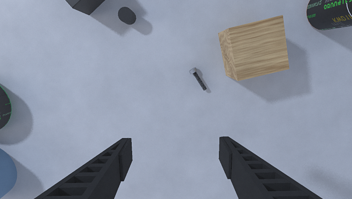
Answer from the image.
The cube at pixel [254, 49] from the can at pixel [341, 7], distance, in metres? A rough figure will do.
about 0.10 m
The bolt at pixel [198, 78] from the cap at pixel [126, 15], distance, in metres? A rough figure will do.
about 0.12 m
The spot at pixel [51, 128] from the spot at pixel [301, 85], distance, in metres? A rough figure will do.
about 0.38 m
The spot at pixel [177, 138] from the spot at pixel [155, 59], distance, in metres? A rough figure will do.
about 0.13 m
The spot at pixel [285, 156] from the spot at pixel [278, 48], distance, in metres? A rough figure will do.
about 0.19 m
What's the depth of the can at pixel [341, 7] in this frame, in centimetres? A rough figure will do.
about 21 cm
